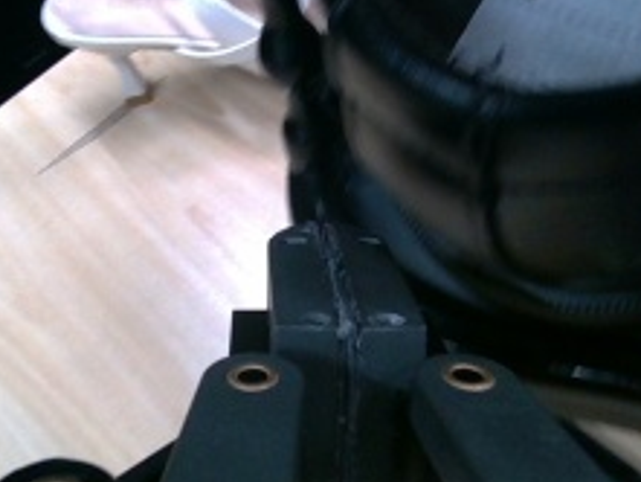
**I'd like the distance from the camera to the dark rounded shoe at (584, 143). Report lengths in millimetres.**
Around 71 mm.

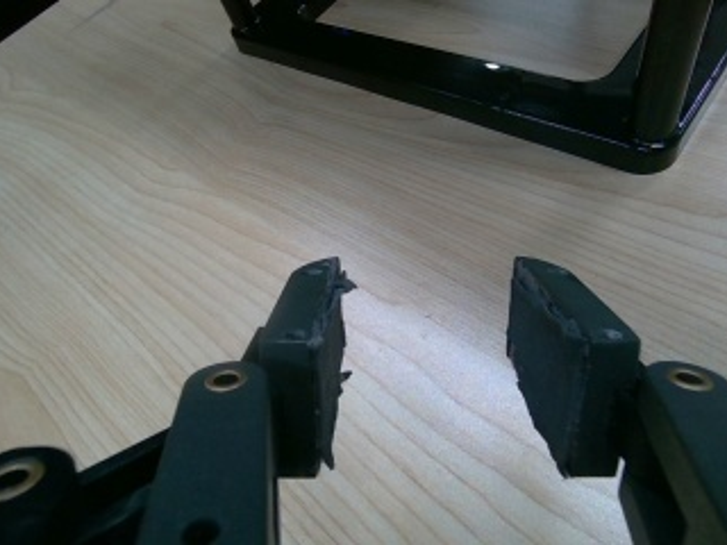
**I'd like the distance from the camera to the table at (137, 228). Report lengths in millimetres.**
Around 258 mm.

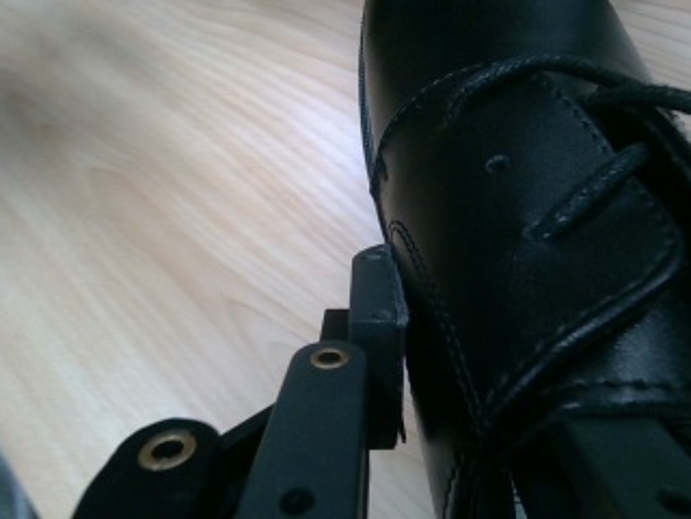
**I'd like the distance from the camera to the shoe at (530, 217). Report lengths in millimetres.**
Around 72 mm.

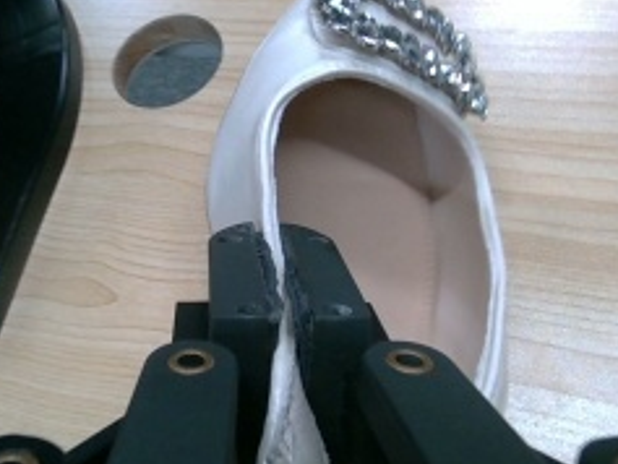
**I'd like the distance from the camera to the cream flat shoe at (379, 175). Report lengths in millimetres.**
Around 193 mm.

